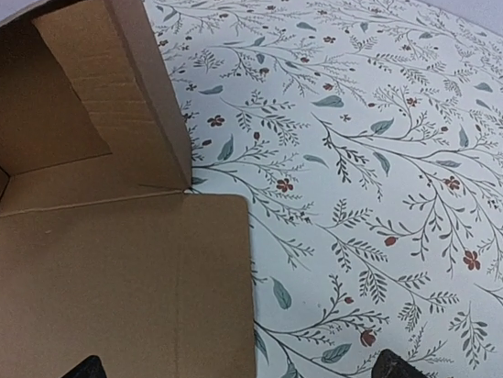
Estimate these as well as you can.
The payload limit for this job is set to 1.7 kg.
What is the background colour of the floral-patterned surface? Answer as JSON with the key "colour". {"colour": "white"}
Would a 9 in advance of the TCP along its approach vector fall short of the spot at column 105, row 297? No
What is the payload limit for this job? The payload limit for this job is 1.7 kg.
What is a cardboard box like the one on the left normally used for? Storing or shipping things
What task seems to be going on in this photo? The gripper seems to be handling or reaching toward an open cardboard box.
